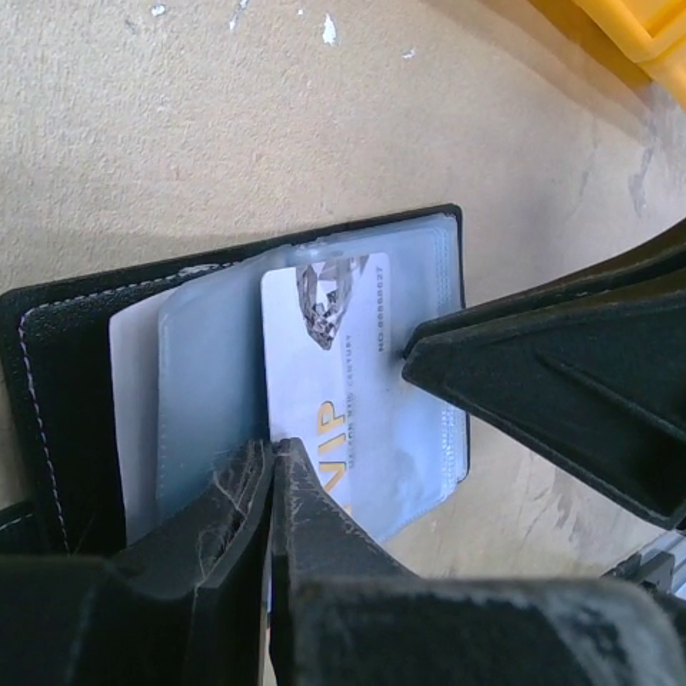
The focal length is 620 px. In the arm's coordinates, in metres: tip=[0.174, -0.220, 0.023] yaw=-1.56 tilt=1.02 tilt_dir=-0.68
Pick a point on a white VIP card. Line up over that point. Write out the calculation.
White VIP card: at (325, 299)
Where the gripper would land: (234, 441)
Error right in the image ≈ 0.021 m
Error up in the image ≈ 0.037 m
Image right, in the arm's axes = (cos(yaw), sin(yaw)) = (cos(-1.56), sin(-1.56)) = (0.011, -1.000)
Image up, in the arm's axes = (-sin(yaw), cos(yaw)) = (1.000, 0.011)
Move = error right * image right + error up * image up = 0.021 * (0.011, -1.000) + 0.037 * (1.000, 0.011) = (0.037, -0.021) m
Goal = tip + move = (0.174, -0.220) + (0.037, -0.021) = (0.211, -0.241) m
Distance to move = sqrt(0.037^2 + (-0.021)^2) = 0.043 m
Lined up before the move (within 0.02 m)? 0.043 >= 0.02, so no
